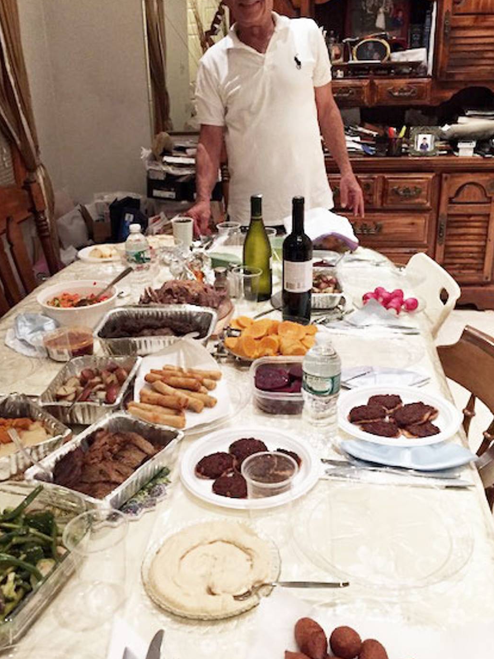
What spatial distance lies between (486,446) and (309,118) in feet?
5.71

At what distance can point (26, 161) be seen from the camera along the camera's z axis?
132 inches

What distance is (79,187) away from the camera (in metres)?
4.10

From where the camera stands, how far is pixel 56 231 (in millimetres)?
3603

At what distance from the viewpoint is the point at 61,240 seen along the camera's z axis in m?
3.68

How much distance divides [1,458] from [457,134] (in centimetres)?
318

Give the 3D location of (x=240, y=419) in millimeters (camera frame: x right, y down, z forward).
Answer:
(-12, 171, 1203)

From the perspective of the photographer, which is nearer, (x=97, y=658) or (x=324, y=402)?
(x=97, y=658)

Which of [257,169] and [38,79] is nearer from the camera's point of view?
[257,169]

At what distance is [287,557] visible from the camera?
865 millimetres

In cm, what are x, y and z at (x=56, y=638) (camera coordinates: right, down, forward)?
(-23, 37, 75)

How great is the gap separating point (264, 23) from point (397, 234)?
1.57 m

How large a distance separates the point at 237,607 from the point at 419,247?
10.4ft

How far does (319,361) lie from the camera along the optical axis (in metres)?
1.12

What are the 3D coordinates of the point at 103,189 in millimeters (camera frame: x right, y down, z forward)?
(-940, -914, 4087)

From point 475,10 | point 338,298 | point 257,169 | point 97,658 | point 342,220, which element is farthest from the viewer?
point 475,10

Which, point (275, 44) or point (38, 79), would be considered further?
point (38, 79)

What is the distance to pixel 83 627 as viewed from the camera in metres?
0.77

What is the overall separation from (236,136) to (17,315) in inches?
53.8

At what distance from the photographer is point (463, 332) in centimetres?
152

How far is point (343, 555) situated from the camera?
34.0 inches

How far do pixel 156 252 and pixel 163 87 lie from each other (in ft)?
6.73

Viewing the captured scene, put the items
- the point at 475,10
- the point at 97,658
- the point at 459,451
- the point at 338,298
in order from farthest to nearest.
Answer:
the point at 475,10 > the point at 338,298 > the point at 459,451 > the point at 97,658
